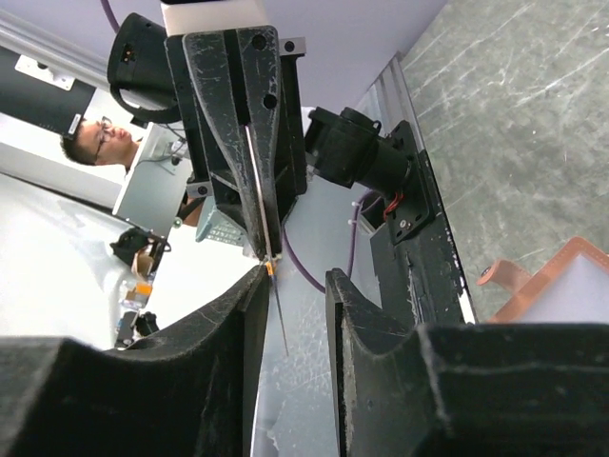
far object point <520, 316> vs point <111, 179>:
Point <111, 179>
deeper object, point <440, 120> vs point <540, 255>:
Point <440, 120>
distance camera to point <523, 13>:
42.1 centimetres
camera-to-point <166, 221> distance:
107.1 centimetres
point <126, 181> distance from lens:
93.8 centimetres
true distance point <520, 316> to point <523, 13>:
36.1 centimetres
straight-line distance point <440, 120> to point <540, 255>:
25.2 centimetres
